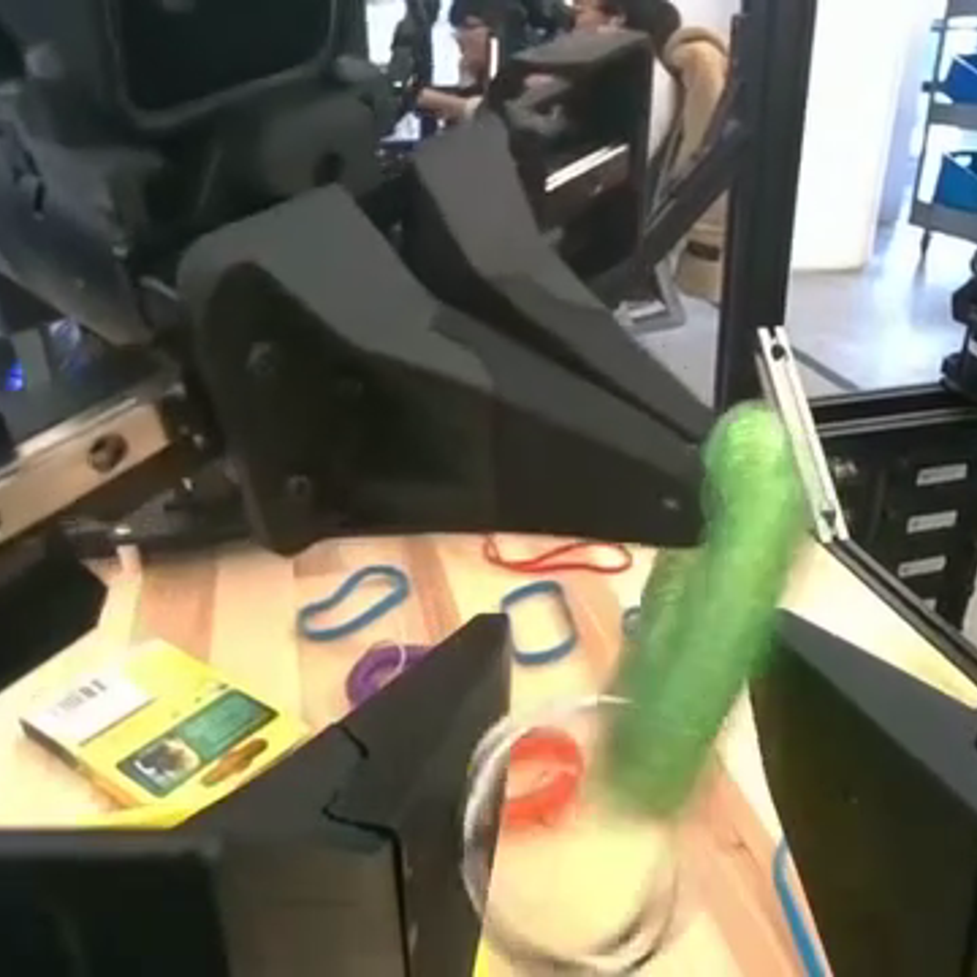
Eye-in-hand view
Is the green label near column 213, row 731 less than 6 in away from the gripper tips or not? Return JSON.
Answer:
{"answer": false}
